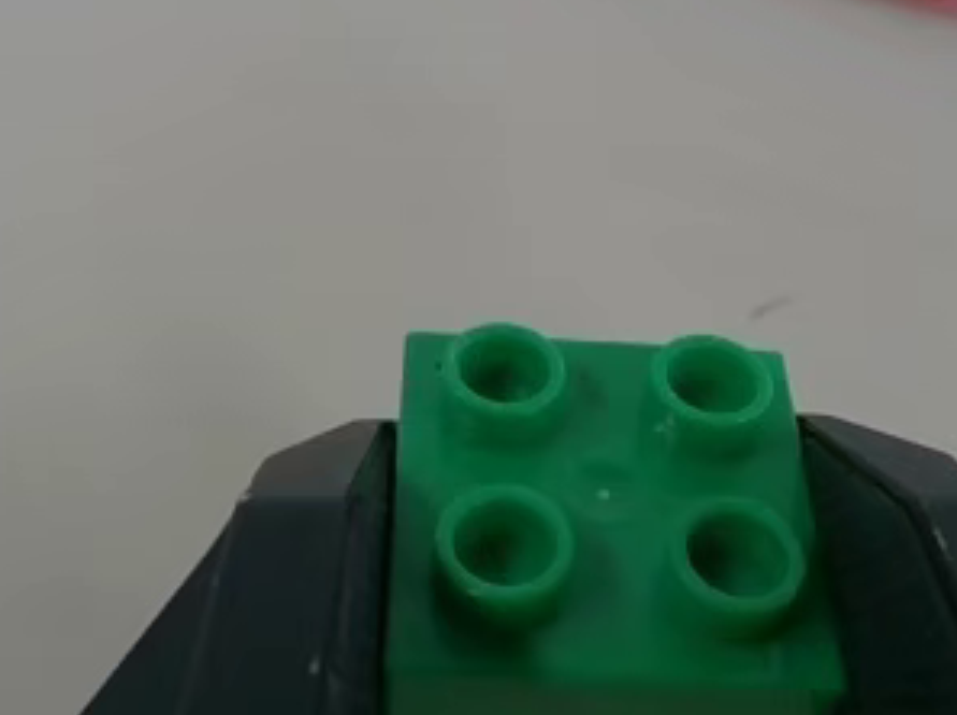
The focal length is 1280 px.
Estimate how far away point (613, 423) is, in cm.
9.5
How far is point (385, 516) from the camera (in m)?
0.09
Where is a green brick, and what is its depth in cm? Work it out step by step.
Pixel: (613, 607)
Opposite edges: (393, 560), (802, 573)
Span in pixels = sqrt((802 - 393)^2 + (573 - 560)^2) = 409 px
True span ≈ 2.7 cm
Distance = focal length * true span / span in pixels = 1280 * 2.7 / 409 = 8.4 cm
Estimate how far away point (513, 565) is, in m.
0.09
